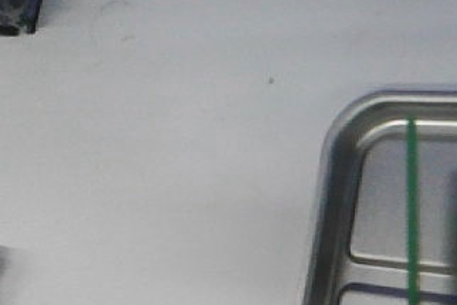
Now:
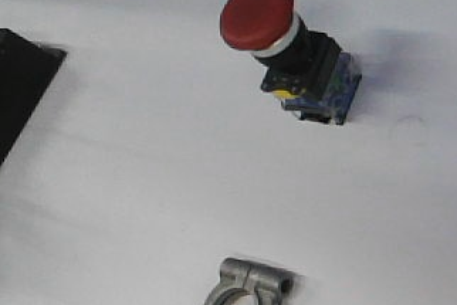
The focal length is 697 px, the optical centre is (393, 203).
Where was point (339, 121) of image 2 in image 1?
[29, 28]
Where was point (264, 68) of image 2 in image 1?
out of view
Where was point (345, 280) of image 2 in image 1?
[58, 241]
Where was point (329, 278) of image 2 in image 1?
[40, 243]
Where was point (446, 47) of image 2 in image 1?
out of view
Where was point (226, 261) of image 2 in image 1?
out of view
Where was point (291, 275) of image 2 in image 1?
out of view
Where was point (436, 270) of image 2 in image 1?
[164, 204]
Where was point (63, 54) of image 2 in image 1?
out of view
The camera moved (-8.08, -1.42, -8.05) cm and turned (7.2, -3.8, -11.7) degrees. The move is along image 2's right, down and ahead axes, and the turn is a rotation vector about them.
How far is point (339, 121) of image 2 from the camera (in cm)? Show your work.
In image 1: (29, 28)
Lens distortion: too large to triangulate
Depth ≈ 36.8 cm
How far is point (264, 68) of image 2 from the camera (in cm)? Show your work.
In image 1: out of view, so can't triangulate
Depth ≈ 41.2 cm
